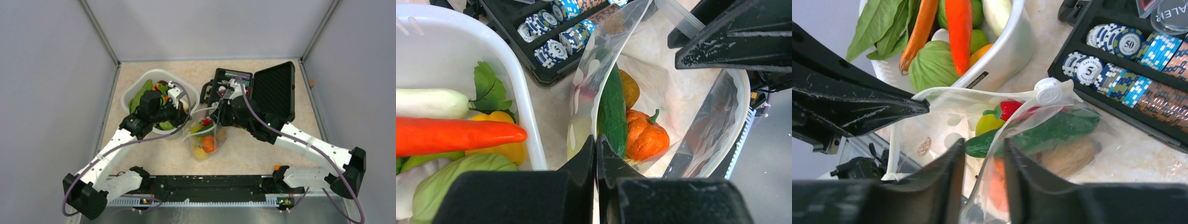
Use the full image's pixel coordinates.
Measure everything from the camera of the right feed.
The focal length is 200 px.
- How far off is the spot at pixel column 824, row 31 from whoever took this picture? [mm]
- ~533 mm
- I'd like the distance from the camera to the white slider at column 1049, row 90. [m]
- ~0.192 m
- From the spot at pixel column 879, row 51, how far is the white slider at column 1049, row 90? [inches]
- ~13.1 in
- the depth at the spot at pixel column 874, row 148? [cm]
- ~59.1 cm
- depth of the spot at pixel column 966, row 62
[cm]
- ~27.5 cm
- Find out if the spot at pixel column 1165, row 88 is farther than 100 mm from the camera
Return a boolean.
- True
